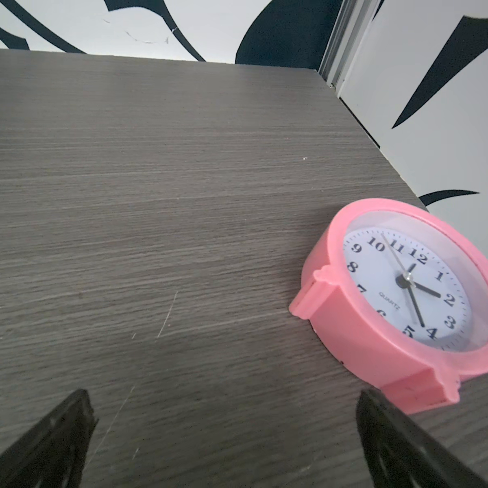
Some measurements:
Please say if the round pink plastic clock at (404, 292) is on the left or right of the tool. Right
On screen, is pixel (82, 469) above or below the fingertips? Below
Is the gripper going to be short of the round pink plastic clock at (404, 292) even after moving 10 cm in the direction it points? No
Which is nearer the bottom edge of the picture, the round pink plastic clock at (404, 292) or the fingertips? The fingertips
